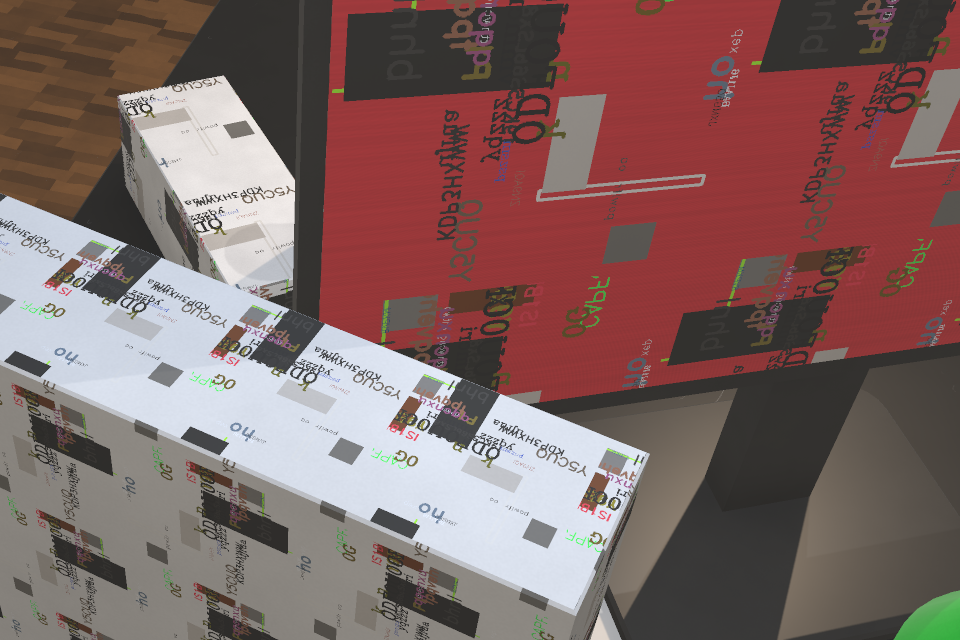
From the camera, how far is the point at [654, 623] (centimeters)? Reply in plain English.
The depth of the point at [654, 623] is 65.3 centimeters.
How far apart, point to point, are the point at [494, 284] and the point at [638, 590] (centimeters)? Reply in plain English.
The point at [494, 284] and the point at [638, 590] are 22.8 centimeters apart.
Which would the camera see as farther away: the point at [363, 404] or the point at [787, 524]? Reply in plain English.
Of the point at [363, 404] and the point at [787, 524], the one with the larger depth is the point at [787, 524].
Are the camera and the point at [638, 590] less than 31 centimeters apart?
no
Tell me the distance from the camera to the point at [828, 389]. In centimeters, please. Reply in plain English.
From the viewpoint of this photo, the point at [828, 389] is 65.8 centimeters away.
